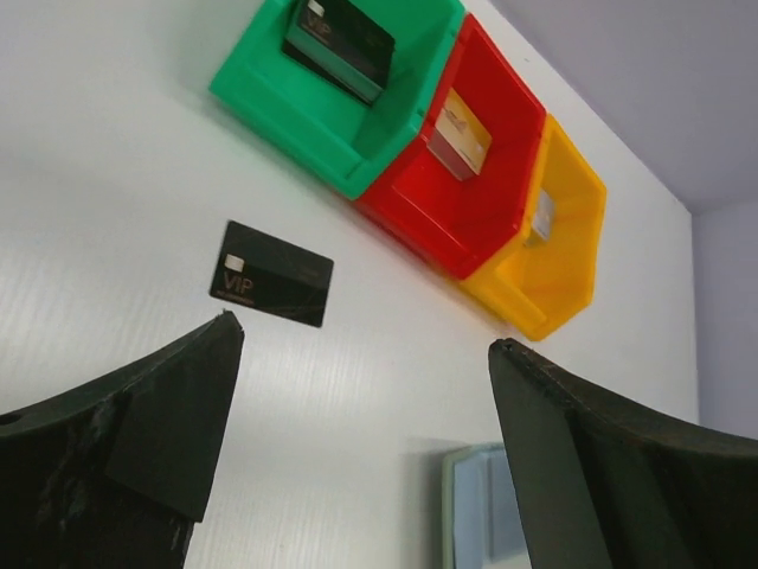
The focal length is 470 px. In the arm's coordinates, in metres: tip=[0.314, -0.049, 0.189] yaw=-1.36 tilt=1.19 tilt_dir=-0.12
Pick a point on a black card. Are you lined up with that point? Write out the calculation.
Black card: pixel (269, 275)
Where the gripper would land if lowered straight down: (195, 366)
Error right in the picture: about 0.045 m
Error up in the picture: about 0.062 m
Picture right, in the arm's axes = (cos(yaw), sin(yaw)) = (cos(-1.36), sin(-1.36)) = (0.209, -0.978)
Picture up, in the arm's axes = (-sin(yaw), cos(yaw)) = (0.978, 0.209)
Move = error right * picture right + error up * picture up = 0.045 * (0.209, -0.978) + 0.062 * (0.978, 0.209) = (0.070, -0.031) m
Target = tip + move = (0.314, -0.049) + (0.070, -0.031) = (0.384, -0.080) m
Length of the move = sqrt(0.070^2 + (-0.031)^2) = 0.077 m
Lined up (within 0.02 m)? 0.077 >= 0.02, so no
